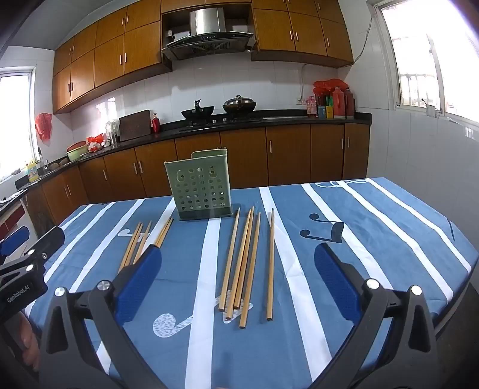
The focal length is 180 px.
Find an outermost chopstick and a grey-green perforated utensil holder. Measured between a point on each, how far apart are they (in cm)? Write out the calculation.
Outermost chopstick: at (235, 227), depth ≈ 36.2 cm
Grey-green perforated utensil holder: at (198, 180), depth ≈ 37.1 cm
Offset in the image plane ≈ 12.1 cm
Depth offset = 37.1 − 36.2 = 0.9 cm
Distance = √(offset in the image plane² + depth offset²) = √(12.1² + 0.9²) = 12.1 cm
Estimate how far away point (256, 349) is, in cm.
14.6
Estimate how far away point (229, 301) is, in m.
0.21
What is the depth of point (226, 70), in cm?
165.1
